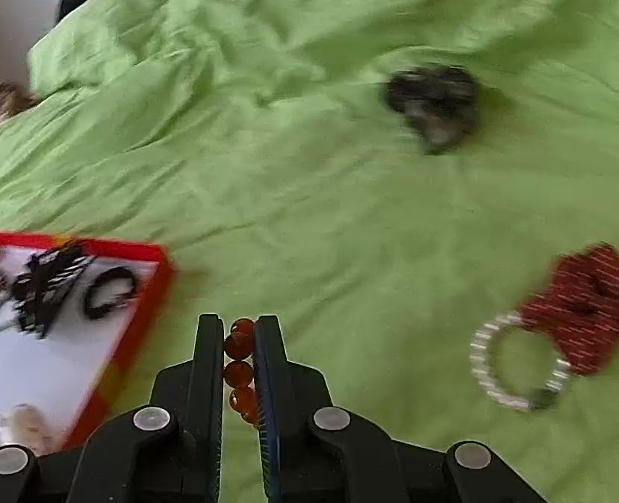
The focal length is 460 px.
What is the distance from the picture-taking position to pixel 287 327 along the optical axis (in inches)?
12.42

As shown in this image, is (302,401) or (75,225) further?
(75,225)

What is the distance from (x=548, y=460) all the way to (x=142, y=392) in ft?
0.877

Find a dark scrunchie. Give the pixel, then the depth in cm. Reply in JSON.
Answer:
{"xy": [434, 105], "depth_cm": 38.8}

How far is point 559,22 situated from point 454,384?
38.9 centimetres

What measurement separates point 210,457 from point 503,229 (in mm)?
309

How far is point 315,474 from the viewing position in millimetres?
71

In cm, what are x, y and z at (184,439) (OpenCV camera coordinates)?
(-2.1, 3.5, 7.6)

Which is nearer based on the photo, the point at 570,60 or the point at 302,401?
the point at 302,401

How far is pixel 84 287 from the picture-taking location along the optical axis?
375 mm

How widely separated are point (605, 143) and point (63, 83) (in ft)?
2.483

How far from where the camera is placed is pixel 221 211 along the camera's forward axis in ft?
1.358

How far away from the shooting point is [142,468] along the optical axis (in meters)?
0.068

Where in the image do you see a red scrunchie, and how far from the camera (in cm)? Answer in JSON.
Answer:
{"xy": [594, 307], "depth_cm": 24.6}

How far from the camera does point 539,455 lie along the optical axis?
0.716 ft

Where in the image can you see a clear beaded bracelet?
(516, 366)

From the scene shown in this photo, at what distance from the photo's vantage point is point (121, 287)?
0.371 metres

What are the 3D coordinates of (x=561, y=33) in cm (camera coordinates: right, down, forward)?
(28.4, -22.0, 40.1)

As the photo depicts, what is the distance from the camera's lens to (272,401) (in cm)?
8.6

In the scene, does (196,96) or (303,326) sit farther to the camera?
(196,96)
